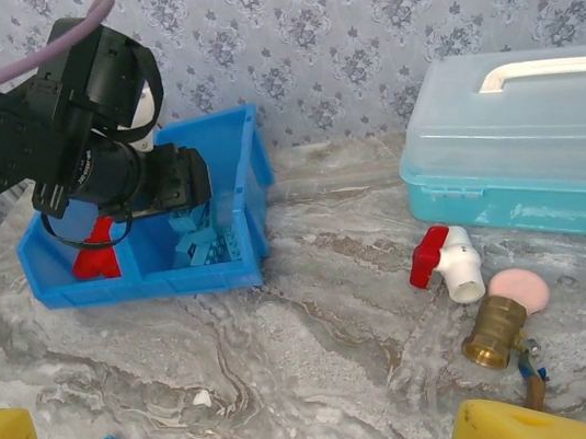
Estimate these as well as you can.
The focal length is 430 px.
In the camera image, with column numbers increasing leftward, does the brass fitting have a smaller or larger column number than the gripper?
smaller

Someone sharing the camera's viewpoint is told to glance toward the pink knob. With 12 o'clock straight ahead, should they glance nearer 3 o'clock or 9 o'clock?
3 o'clock

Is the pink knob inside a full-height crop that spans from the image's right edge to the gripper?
yes

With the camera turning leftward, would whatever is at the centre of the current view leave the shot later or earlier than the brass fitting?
later

